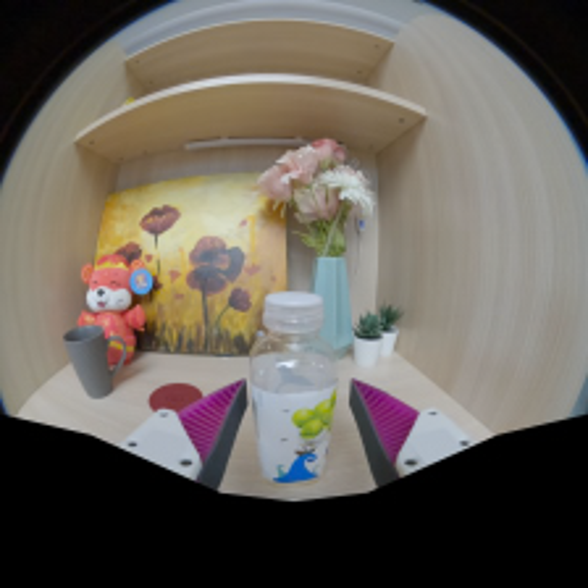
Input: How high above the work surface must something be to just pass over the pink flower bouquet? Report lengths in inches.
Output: It reaches 15.9 in.
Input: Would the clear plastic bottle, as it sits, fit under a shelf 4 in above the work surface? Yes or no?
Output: no
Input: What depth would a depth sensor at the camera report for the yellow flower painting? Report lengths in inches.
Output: Somewhere near 17.6 in.
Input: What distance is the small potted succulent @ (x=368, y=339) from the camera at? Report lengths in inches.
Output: Roughly 16.8 in.
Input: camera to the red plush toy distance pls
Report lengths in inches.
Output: Maybe 13.2 in.
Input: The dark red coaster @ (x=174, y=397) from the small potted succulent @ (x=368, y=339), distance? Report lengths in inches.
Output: Looks like 14.2 in.
